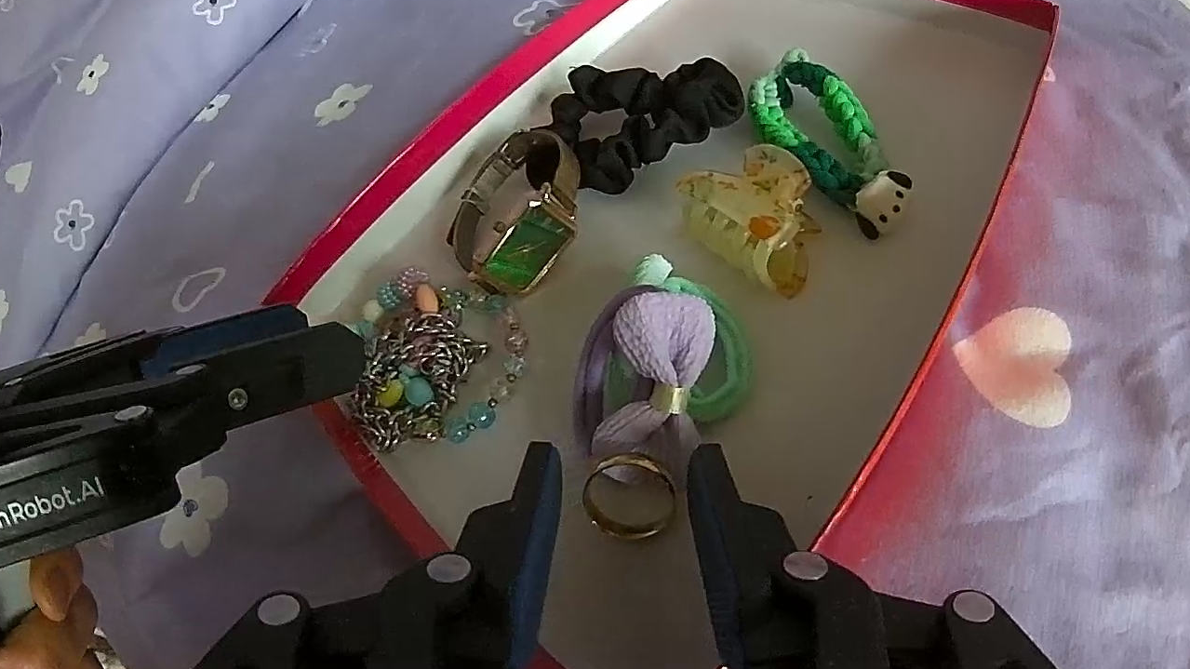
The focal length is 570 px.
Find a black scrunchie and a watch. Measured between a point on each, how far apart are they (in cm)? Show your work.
Black scrunchie: pixel (675, 108), depth ≈ 19.2 cm
Watch: pixel (540, 230), depth ≈ 18.5 cm
Gap in the image plane ≈ 6.4 cm
Depth gap = 19.2 - 18.5 = 0.7 cm
Total distance = √(gap in the image plane² + depth gap²) = √(6.4² + 0.7²) = 6.4 cm
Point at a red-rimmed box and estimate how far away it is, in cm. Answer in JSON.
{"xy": [942, 58], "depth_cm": 19.3}
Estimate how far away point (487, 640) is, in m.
0.068
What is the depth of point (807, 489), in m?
0.127
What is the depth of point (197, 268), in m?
0.273
